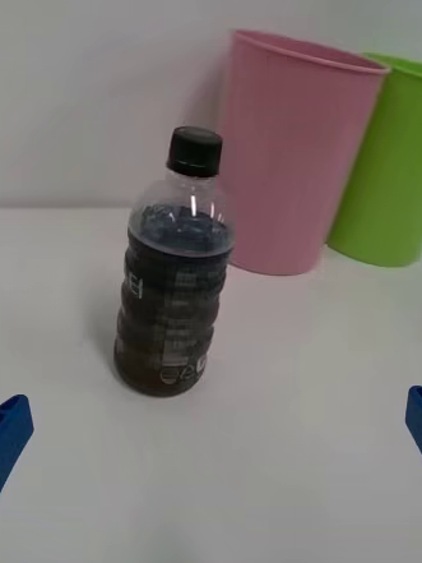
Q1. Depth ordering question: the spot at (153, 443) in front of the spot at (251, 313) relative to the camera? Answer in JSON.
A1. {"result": true}

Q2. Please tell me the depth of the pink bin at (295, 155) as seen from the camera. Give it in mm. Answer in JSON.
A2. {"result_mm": 466}

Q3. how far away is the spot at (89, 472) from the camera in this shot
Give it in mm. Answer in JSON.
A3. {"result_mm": 296}

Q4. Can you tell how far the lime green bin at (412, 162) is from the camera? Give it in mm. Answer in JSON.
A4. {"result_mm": 540}

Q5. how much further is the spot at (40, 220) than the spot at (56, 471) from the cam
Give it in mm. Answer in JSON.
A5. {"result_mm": 255}

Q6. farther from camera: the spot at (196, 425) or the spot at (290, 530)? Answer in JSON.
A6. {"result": "spot at (196, 425)"}

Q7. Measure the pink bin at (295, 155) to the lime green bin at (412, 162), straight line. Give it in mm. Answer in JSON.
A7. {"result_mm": 161}

